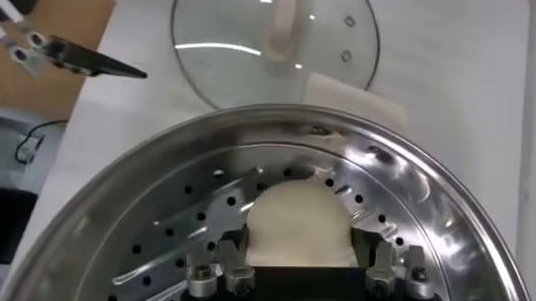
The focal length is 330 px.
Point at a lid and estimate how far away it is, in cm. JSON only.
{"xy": [244, 59], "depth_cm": 43.2}
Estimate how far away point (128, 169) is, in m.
0.186
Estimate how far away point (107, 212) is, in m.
0.205
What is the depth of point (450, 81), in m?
0.473
